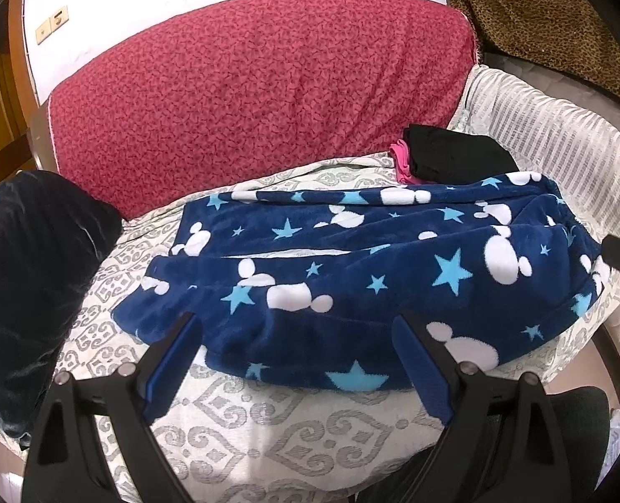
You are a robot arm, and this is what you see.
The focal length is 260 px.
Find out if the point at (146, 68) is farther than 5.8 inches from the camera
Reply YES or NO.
YES

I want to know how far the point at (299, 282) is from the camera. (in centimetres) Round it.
The point at (299, 282) sits about 34 centimetres away.

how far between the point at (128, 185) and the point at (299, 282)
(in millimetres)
~509 millimetres

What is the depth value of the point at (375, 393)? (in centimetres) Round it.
Approximately 21 centimetres.

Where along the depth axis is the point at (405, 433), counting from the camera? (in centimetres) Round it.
Maybe 17 centimetres.

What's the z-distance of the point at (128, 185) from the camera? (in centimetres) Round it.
The depth is 50 centimetres.

